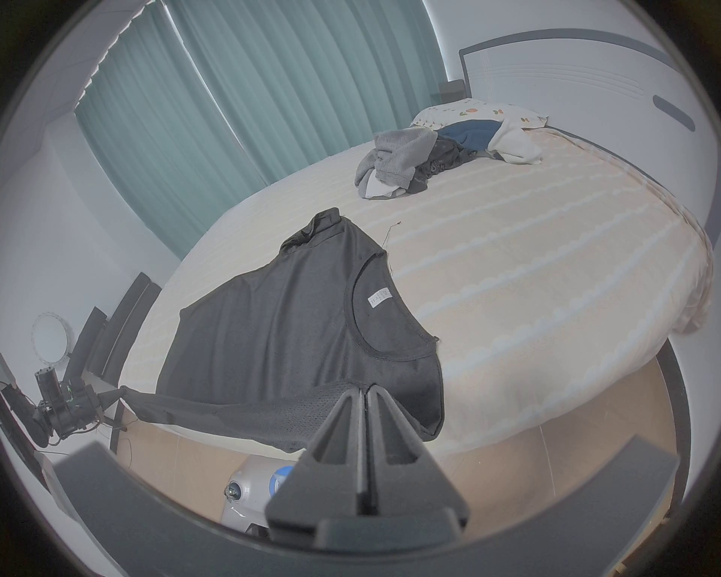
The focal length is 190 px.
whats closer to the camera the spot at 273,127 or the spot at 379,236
the spot at 379,236
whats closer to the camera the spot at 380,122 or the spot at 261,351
the spot at 261,351
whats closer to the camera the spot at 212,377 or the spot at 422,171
the spot at 212,377
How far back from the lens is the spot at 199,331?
378 mm
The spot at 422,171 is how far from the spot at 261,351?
522 mm
